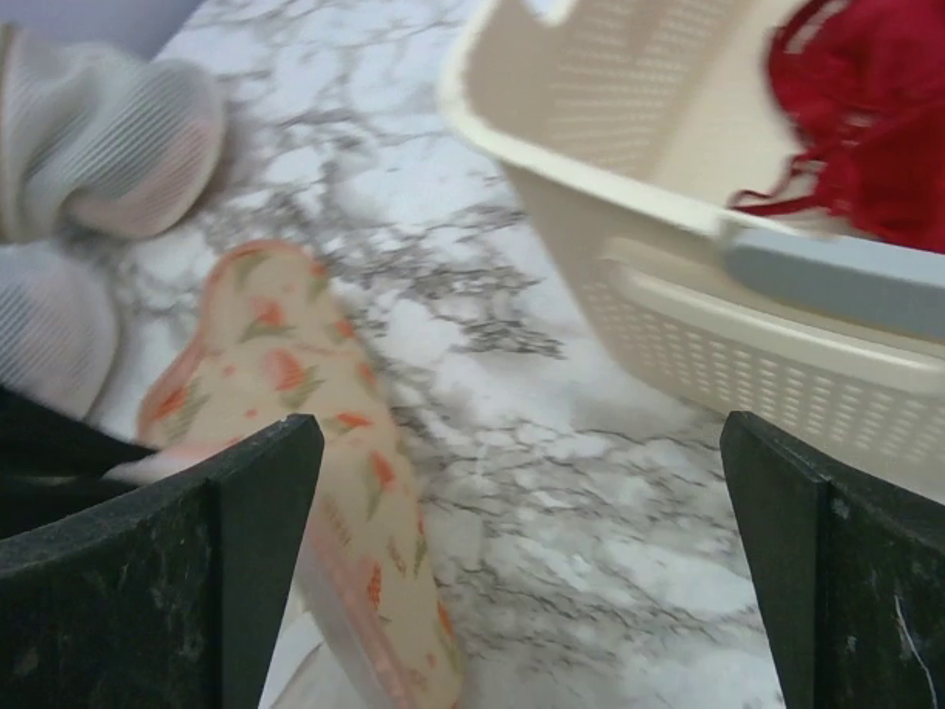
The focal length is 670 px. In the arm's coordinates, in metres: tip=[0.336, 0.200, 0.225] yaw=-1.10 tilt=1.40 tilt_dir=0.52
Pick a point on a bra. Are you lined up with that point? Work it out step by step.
Bra: pixel (916, 59)
Going straight down, the gripper lands at: (645, 581)
Gap right in the image ≈ 0.184 m
Gap up in the image ≈ 0.265 m
Image right, in the arm's axes = (cos(yaw), sin(yaw)) = (cos(-1.10), sin(-1.10)) = (0.454, -0.891)
Image up, in the arm's axes = (-sin(yaw), cos(yaw)) = (0.891, 0.454)
Move = gap right × image right + gap up × image up = 0.184 × (0.454, -0.891) + 0.265 × (0.891, 0.454) = (0.320, -0.044) m
New position = tip + move = (0.336, 0.200) + (0.320, -0.044) = (0.656, 0.156) m
Distance to move = √(0.320² + (-0.044)²) = 0.323 m
Lined up (within 0.02 m)? 0.323 ≥ 0.02, so no
